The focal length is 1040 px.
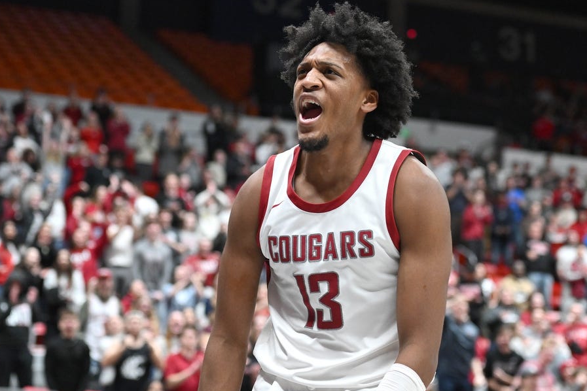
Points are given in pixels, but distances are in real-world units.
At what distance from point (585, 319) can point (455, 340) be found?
3433 millimetres

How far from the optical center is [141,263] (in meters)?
12.4

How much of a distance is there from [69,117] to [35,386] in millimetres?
6712

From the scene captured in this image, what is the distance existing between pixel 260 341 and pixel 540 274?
12425mm

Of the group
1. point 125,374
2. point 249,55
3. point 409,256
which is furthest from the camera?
point 249,55

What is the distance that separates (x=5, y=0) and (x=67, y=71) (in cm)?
403

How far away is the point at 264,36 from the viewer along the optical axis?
21.8 metres

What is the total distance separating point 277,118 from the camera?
1900 cm

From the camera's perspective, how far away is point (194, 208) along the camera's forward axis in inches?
571

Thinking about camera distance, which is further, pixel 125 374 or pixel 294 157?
pixel 125 374

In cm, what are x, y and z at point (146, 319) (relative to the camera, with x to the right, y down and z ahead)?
(-151, 128, 1076)

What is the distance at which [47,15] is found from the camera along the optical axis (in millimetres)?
23679

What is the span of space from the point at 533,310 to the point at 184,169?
18.3ft

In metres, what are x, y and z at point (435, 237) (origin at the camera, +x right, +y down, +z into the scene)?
(0.46, 0.14, 3.41)

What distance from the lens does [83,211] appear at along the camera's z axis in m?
13.1

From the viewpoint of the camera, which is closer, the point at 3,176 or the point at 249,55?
the point at 3,176

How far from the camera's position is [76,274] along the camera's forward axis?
38.1ft

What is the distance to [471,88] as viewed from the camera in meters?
26.3

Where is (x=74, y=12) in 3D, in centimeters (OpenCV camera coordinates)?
(-510, -428, 2440)

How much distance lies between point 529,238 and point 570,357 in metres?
4.30

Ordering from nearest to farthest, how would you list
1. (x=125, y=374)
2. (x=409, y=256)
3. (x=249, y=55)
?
(x=409, y=256) < (x=125, y=374) < (x=249, y=55)

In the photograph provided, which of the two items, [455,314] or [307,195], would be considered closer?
[307,195]

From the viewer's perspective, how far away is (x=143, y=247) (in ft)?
40.9
